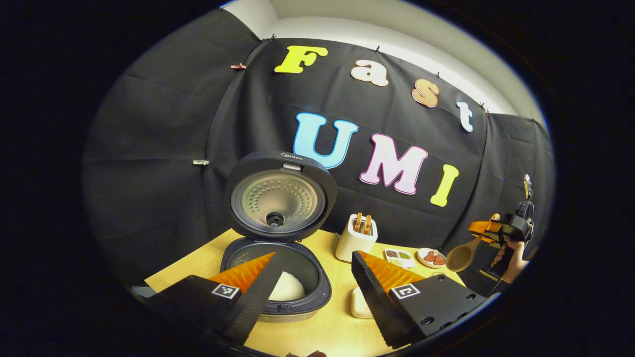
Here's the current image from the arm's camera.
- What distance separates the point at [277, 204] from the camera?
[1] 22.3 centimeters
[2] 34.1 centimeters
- [2] 34.1 centimeters
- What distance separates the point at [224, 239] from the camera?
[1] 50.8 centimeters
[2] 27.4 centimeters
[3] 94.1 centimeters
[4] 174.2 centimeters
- [1] 50.8 centimeters
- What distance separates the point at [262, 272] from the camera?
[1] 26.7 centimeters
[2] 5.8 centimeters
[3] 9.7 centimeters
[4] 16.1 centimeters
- [3] 9.7 centimeters
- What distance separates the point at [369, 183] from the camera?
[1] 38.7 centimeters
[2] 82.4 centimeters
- [2] 82.4 centimeters
